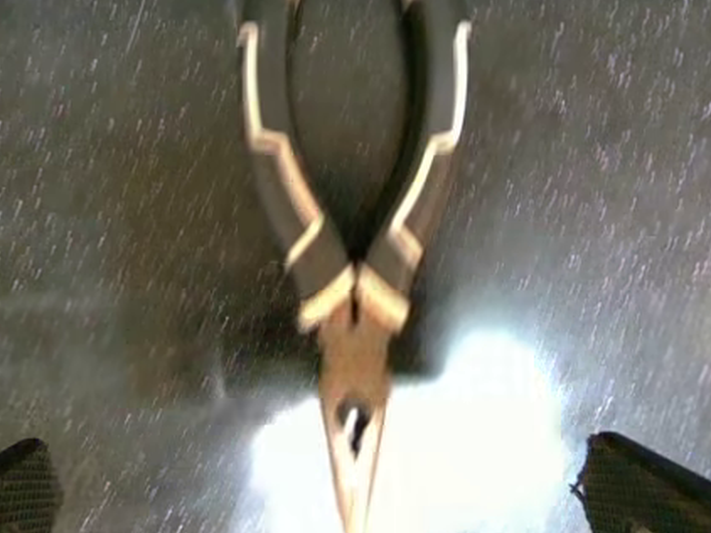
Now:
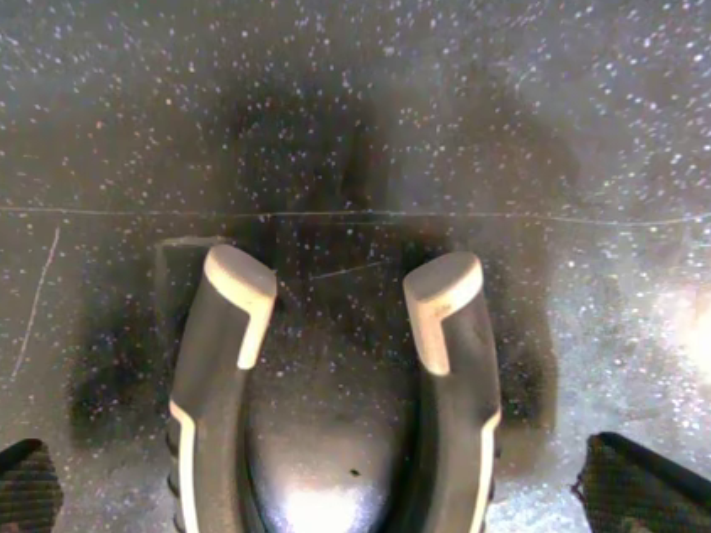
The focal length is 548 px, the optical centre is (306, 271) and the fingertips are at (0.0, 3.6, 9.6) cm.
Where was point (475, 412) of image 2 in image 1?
[449, 22]
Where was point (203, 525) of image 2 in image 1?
[263, 108]
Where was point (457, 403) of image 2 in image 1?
[437, 15]
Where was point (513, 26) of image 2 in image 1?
out of view
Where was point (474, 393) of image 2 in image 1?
[449, 7]
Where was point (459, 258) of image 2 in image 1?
out of view
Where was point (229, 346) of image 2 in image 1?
out of view
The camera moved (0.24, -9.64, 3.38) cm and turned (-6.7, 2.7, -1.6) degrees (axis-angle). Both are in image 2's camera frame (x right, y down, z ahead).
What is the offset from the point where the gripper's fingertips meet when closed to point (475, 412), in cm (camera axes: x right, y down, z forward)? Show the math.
In image 1: (449, 22)
Lens distortion: small
Corrected for the turn = (449, 22) rotated by (6.7, -2.7, 1.6) degrees = (438, -52)
Disparity in y = -52 - 412 = -464 px
Pixels from centre = -52 - 271 = -323 px
Depth = (focal length × move down - pixels from centre × move ahead) / disparity = (548 × (-9.64) - (-323) × 3.38) / (-464) = (-5282.72 - (-1091.74)) / (-464) = -4190.98 / (-464) = 9.0 cm
Right of the camera = (x - centre x) × depth / focal length = (475 - 306) × 9.0 / 548 = 2.8 cm
Down from the camera = (y - centre y) × depth / focal length = (412 - 271) × 9.0 / 548 = 2.3 cm
From the fingertips = (right, down, depth) - fingertips = (2.8, 2.3, 9.0) - (0.0, 3.6, 9.6) = (2.8, -1.3, -0.6) cm
Would the fingertips close on that exact spot? maybe
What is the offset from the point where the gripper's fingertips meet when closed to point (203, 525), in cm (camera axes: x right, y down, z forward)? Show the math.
In image 1: (263, 108)
Lens distortion: small
Corrected for the turn = (263, 108) rotated by (6.7, -2.7, 1.6) degrees = (240, 33)
Disparity in y = 33 - 525 = -492 px
Pixels from centre = 33 - 271 = -238 px
Depth = (focal length × move down - pixels from centre × move ahead) / disparity = (548 × (-9.64) - (-238) × 3.38) / (-492) = (-5282.72 - (-804.44)) / (-492) = -4478.28 / (-492) = 9.1 cm
Right of the camera = (x - centre x) × depth / focal length = (203 - 306) × 9.1 / 548 = -1.7 cm
Down from the camera = (y - centre y) × depth / focal length = (525 - 271) × 9.1 / 548 = 4.2 cm
From the fingertips = (right, down, depth) - fingertips = (-1.7, 4.2, 9.1) - (0.0, 3.6, 9.6) = (-1.7, 0.6, -0.5) cm
Would the fingertips close on that exact spot? yes
